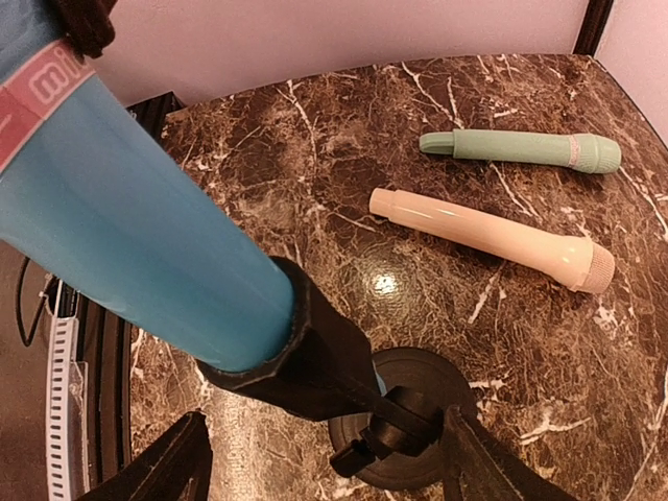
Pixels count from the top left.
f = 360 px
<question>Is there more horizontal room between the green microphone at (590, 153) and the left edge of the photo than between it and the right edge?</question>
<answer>yes</answer>
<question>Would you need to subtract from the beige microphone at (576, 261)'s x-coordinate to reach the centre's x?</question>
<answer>yes</answer>
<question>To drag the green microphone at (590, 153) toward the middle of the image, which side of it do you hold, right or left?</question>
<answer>left</answer>
